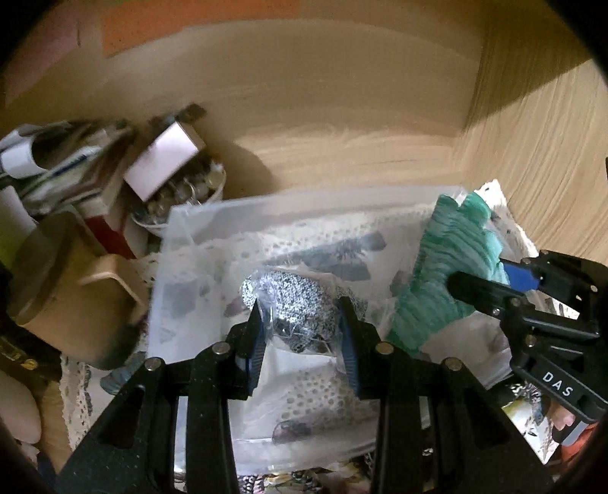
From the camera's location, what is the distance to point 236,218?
0.554 feet

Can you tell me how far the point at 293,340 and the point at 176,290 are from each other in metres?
0.077

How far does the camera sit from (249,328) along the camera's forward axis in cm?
8.6

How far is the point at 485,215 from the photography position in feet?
0.365

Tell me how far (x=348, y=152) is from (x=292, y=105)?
109 mm

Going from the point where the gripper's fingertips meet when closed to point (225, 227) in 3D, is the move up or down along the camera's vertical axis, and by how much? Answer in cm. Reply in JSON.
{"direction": "up", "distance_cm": 4.9}

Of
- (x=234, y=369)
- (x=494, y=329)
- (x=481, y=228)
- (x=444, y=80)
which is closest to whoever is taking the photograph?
(x=234, y=369)

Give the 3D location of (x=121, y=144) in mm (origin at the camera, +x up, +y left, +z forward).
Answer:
(91, 163, 147)

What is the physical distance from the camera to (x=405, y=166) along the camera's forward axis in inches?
14.00

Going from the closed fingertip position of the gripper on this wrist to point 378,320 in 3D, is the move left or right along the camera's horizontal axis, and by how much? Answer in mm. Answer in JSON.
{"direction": "right", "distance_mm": 60}

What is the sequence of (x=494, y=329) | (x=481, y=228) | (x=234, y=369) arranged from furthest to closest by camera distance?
(x=494, y=329), (x=481, y=228), (x=234, y=369)

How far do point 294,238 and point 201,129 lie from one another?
16.1cm

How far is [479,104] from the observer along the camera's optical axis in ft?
0.846

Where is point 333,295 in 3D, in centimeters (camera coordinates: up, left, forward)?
(-2.3, -1.4, 10.6)

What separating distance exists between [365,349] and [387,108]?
0.310 metres

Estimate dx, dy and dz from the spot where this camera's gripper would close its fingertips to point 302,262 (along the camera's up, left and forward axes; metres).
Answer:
(0.020, 0.001, 0.083)

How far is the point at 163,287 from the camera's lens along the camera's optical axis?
0.109m

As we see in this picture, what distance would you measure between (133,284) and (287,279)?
0.106 m

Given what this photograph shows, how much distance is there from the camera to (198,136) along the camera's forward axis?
8.62 inches

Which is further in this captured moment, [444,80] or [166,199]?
[444,80]

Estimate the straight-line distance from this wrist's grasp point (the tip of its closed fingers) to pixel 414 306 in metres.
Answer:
0.072

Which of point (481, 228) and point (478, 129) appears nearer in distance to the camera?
point (481, 228)

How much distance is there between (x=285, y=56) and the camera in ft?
0.611

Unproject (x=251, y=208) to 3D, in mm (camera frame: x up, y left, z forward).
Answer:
(27, 37, 162)

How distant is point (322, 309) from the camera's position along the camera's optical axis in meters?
0.097

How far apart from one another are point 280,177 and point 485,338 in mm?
306

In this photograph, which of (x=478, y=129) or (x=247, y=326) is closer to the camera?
(x=247, y=326)
